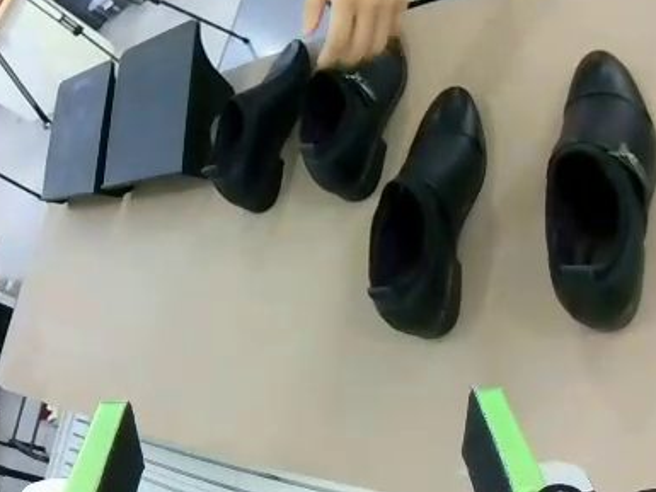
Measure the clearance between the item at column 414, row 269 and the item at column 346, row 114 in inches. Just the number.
3

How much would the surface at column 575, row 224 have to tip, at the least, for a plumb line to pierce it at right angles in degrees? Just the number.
42

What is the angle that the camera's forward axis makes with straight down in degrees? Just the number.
44

